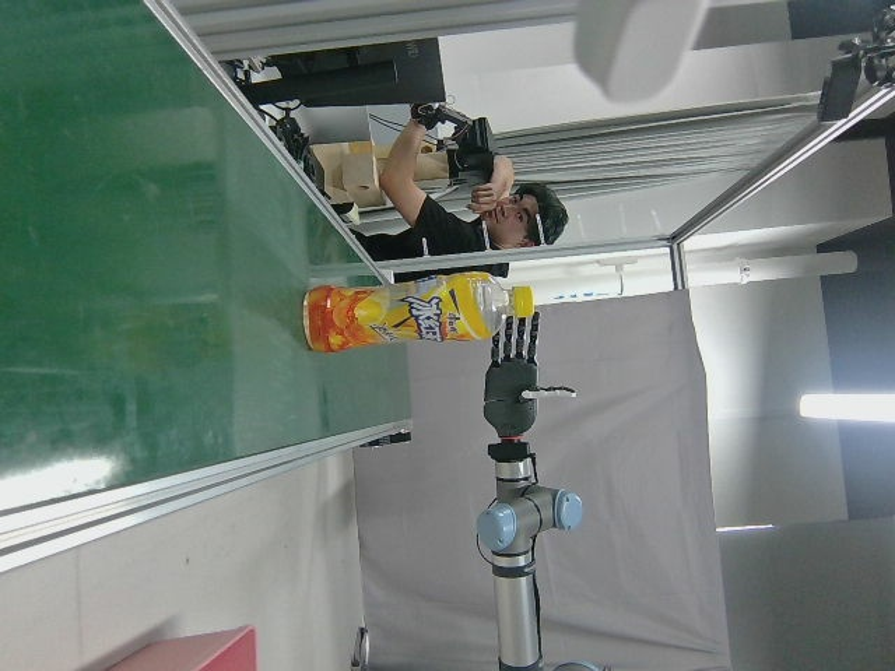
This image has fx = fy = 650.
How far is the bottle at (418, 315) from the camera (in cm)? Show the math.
Physical size ≈ 5.8 cm
Endpoints: (416, 281), (421, 339)
Apparent size = √((421 − 416)² + (339 − 281)²) = 58 px
Distance from the camera = focal length × physical size / apparent size = 650 × 5.8 / 58 = 65.0 cm
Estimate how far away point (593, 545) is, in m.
1.653
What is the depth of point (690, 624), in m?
1.627
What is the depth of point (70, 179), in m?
0.262
